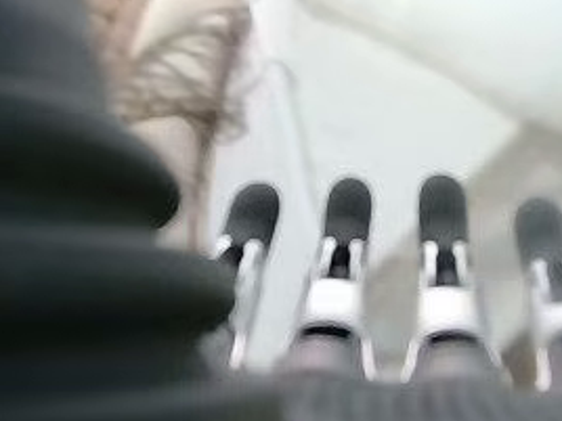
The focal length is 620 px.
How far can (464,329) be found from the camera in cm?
13.1

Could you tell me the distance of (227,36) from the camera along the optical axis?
141.3 cm

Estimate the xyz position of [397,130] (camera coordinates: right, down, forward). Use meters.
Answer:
(0.132, -0.092, 0.695)

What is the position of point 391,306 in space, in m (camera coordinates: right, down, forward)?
(0.115, 0.099, 0.653)

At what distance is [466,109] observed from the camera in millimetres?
612

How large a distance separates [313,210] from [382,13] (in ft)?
0.83

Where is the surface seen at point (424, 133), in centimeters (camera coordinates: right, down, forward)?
(15.4, -8.4, 65.1)

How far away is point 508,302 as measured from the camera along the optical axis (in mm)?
627

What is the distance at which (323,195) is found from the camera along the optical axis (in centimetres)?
76.6

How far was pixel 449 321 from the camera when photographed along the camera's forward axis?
0.13m

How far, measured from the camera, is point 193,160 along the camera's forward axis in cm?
115.6

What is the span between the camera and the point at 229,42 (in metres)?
1.40

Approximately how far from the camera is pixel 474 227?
59.5 cm

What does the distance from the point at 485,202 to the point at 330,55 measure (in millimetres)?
439
